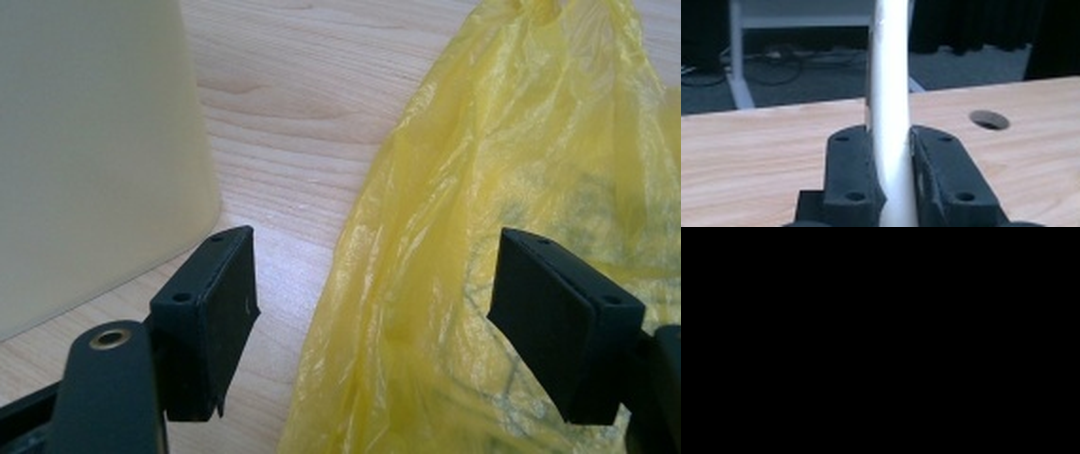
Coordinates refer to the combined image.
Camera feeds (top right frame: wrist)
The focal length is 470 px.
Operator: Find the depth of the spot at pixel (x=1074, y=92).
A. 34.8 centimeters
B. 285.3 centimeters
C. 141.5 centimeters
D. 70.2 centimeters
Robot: D. 70.2 centimeters
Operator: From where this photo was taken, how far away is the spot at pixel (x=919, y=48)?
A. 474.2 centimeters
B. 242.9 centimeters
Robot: B. 242.9 centimeters
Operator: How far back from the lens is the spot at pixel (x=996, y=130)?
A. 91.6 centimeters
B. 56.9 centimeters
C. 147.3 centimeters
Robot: B. 56.9 centimeters
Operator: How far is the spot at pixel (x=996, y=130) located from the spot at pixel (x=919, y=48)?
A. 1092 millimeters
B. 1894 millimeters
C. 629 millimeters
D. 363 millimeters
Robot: B. 1894 millimeters
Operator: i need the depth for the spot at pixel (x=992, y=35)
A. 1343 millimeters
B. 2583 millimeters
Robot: B. 2583 millimeters
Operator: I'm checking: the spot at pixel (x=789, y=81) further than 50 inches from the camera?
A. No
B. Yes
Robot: B. Yes
